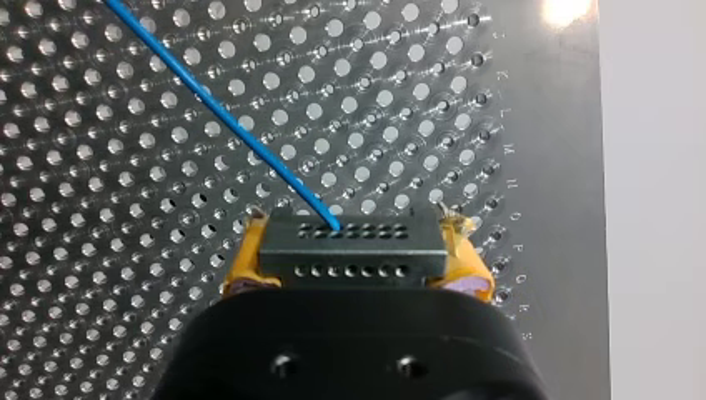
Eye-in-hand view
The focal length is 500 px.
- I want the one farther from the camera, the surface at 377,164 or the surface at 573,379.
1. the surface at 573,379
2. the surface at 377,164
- 1
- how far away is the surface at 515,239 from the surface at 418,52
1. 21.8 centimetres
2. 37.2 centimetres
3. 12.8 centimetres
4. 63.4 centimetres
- 3
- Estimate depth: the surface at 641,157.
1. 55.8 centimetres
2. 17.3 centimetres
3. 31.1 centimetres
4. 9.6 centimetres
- 3
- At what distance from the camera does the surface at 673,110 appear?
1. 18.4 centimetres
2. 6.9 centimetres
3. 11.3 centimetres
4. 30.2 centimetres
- 4
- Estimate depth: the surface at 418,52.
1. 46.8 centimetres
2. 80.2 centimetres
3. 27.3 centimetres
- 3
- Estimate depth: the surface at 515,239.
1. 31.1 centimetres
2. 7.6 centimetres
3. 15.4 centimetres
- 1
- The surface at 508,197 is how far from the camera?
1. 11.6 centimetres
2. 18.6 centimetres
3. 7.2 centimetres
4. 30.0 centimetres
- 4
